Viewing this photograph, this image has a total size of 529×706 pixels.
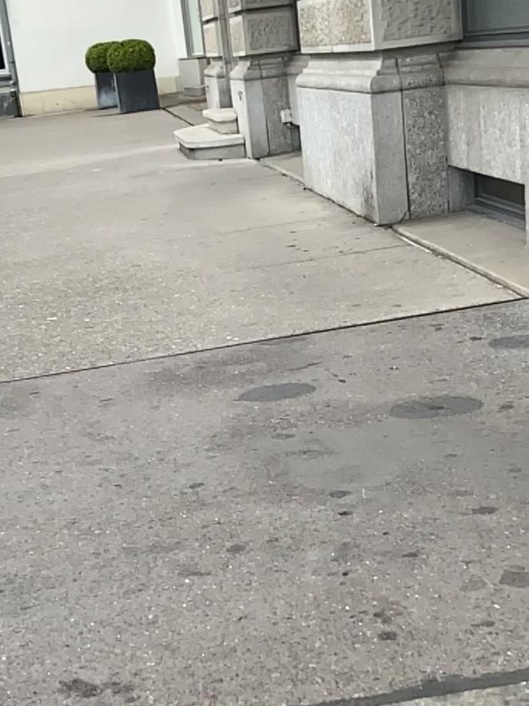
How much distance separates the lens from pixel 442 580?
1805 mm

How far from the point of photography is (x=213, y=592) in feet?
6.11

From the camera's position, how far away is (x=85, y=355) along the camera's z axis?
12.7ft

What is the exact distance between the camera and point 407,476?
2.30 meters

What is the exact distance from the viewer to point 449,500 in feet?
7.02

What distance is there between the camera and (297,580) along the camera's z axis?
6.14 ft

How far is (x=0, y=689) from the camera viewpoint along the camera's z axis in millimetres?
1603

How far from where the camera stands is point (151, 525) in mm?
2200
